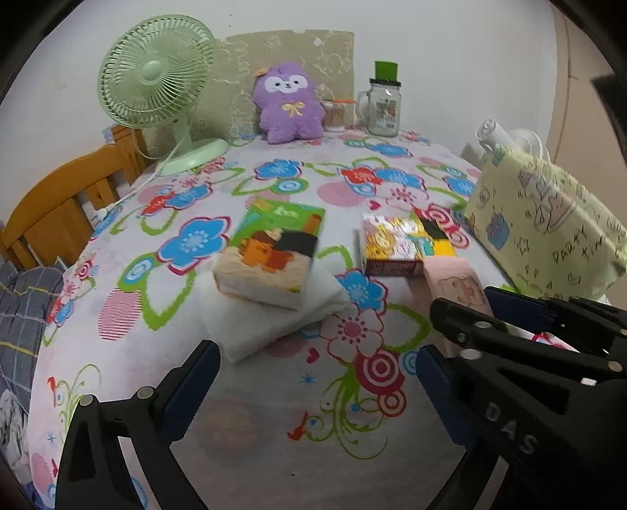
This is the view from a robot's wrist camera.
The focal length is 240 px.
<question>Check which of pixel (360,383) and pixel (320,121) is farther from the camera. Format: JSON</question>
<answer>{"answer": "pixel (320,121)"}</answer>
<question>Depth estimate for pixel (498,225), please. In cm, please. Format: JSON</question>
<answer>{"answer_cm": 17.4}</answer>
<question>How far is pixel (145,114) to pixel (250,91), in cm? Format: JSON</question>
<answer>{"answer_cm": 29.1}</answer>
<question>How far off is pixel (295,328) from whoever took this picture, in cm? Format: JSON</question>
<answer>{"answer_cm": 14.5}</answer>
